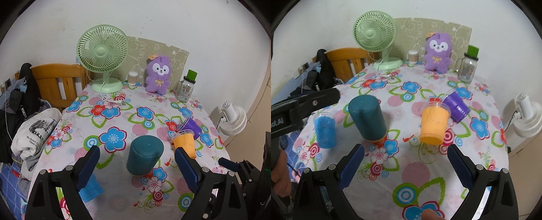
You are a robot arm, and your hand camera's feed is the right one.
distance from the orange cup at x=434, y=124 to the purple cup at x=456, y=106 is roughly 9.3 centimetres
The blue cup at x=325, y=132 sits 20.0 centimetres from the camera.
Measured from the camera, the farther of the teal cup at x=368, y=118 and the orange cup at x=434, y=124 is the orange cup.
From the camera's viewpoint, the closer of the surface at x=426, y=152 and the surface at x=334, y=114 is the surface at x=426, y=152.
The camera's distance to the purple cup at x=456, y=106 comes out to 24.9 centimetres.
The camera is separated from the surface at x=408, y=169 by 20.0 centimetres.
